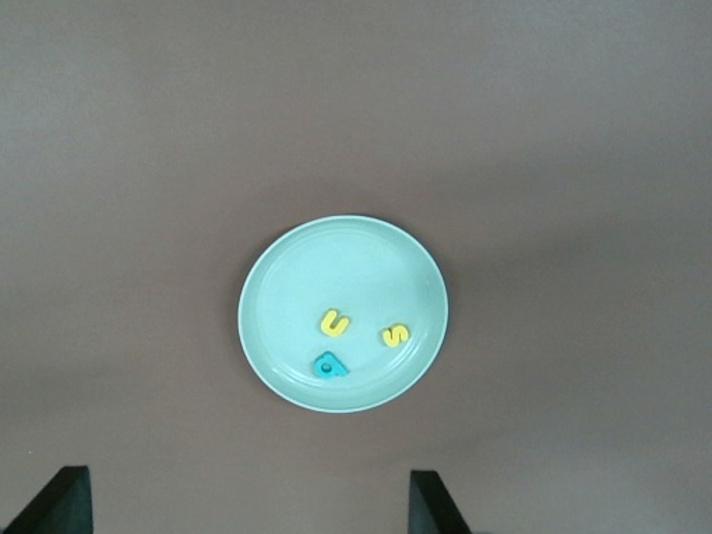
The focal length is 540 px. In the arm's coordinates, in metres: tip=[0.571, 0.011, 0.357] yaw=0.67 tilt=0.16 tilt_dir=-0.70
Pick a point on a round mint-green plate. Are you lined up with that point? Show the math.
Round mint-green plate: pixel (275, 269)
Spot straight below the gripper: (263, 250)
Offset right in the picture ≈ 0.012 m
Offset up in the picture ≈ -0.021 m
Picture right, in the arm's axes = (cos(yaw), sin(yaw)) = (cos(0.67), sin(0.67)) = (0.784, 0.621)
Picture up, in the arm's axes = (-sin(yaw), cos(yaw)) = (-0.621, 0.784)
Move = offset right × picture right + offset up × picture up = 0.012 × (0.784, 0.621) + (-0.021) × (-0.621, 0.784) = (0.022, -0.009) m
New position = tip + move = (0.571, 0.011) + (0.022, -0.009) = (0.593, 0.002) m
Length of the move = √(0.022² + (-0.009)²) = 0.024 m
Lined up (within 0.02 m)? 0.024 ≥ 0.02, so no
